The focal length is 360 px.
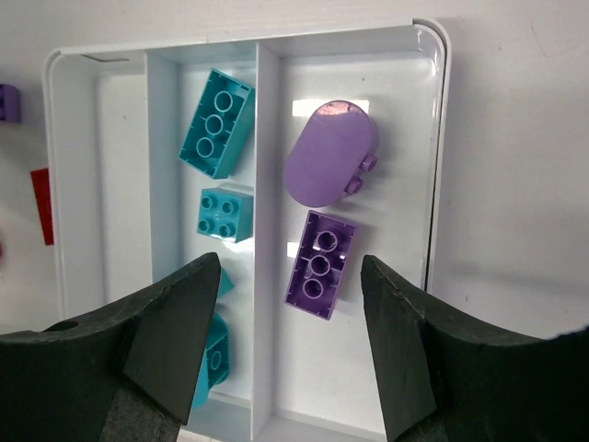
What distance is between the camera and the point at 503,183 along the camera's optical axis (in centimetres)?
21.0

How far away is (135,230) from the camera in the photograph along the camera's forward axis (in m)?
0.29

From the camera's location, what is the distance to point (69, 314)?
0.28m

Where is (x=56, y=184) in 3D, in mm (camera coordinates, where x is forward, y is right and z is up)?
(266, -182, 25)

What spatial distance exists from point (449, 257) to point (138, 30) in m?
0.28

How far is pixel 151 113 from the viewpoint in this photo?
243 millimetres

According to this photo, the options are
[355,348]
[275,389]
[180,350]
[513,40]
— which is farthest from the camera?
[275,389]

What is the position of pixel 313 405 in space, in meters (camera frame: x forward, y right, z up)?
(0.265, 0.009, -0.138)

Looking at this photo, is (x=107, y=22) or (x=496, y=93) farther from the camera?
(x=107, y=22)

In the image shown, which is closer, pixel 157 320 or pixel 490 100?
pixel 157 320

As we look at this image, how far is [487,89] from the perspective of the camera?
20.7 centimetres

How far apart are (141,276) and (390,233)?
20.6 centimetres

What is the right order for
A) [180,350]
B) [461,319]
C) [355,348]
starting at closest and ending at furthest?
[461,319] < [180,350] < [355,348]

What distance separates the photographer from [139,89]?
0.27 metres

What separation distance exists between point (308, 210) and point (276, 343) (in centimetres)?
10.9

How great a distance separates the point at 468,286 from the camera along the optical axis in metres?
0.22

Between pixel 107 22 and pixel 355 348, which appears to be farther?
pixel 107 22

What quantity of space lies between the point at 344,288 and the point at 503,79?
15.9 cm

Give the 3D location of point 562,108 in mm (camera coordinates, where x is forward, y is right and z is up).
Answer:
(197, 144, 61)

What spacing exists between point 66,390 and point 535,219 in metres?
0.23

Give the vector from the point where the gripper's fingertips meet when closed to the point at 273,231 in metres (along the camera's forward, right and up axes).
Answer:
(0.102, -0.014, 0.010)

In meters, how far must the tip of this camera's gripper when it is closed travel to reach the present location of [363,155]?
0.08

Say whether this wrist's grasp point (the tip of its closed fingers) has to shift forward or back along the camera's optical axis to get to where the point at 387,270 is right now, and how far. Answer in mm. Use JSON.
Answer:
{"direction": "back", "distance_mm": 26}

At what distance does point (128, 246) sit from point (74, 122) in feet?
0.34

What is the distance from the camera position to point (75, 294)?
288 mm

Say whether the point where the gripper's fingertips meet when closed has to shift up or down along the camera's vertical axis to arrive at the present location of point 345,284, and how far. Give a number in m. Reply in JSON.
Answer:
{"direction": "down", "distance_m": 0.026}

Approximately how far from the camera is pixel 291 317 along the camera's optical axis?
0.26m
